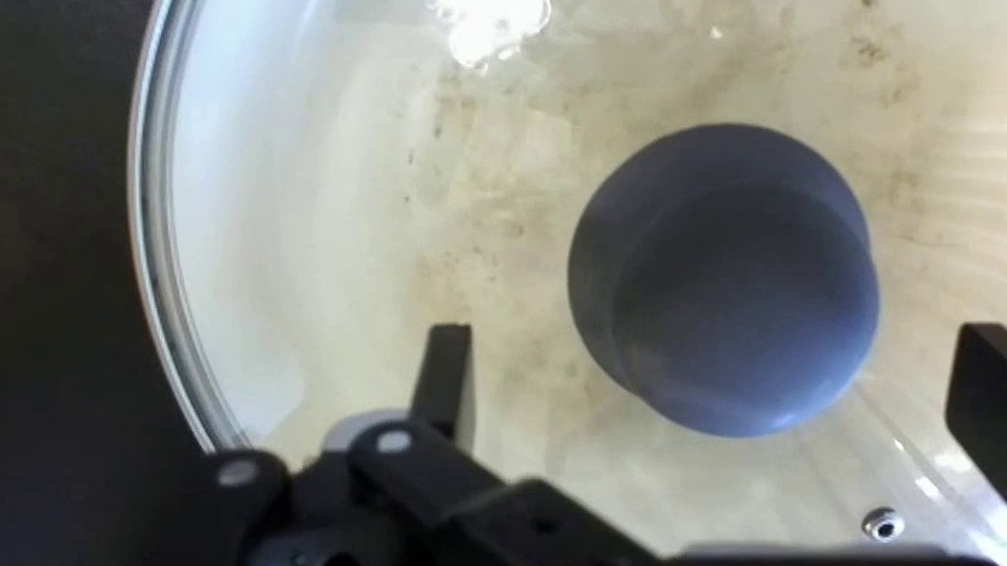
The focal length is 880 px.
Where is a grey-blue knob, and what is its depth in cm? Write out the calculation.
Position in the image: (726, 298)
Edges: (602, 184), (858, 369)
Size in pixels = √((858 − 602)² + (369 − 184)²) = 316 px
Physical size ≈ 6.2 cm
Depth = focal length × physical size / size in pixels = 880 × 6.2 / 316 = 17.3 cm
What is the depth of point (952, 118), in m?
0.270
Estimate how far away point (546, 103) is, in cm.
26.8
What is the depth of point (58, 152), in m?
0.272
